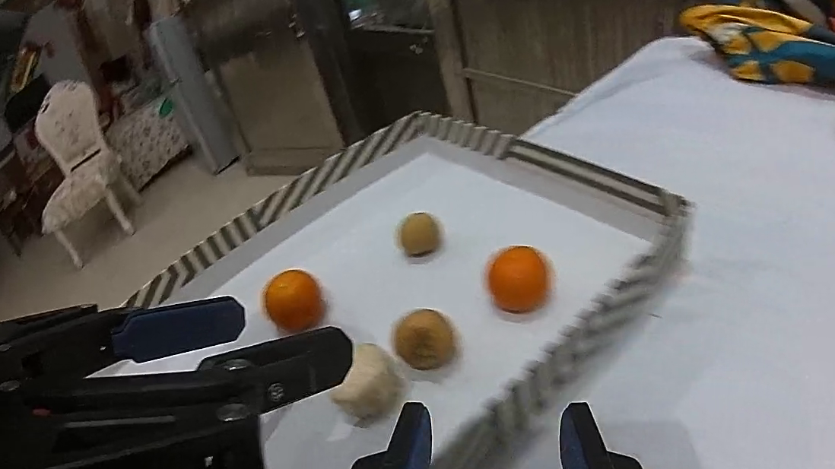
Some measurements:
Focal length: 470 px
Is the orange near column 519, row 272 too wide for gripper fingers that max out at 20 millimeters? Reply YES or NO. Answer: YES
So the gripper opens to 53 millimeters. Is the brown round fruit near column 422, row 337 narrow enough for it? Reply YES or NO. Answer: YES
Camera directions only: what left/right, up/down and forward/back move takes the orange near column 519, row 272 to the brown round fruit near column 422, row 337? Answer: left 43 millimeters; down 29 millimeters; back 17 millimeters
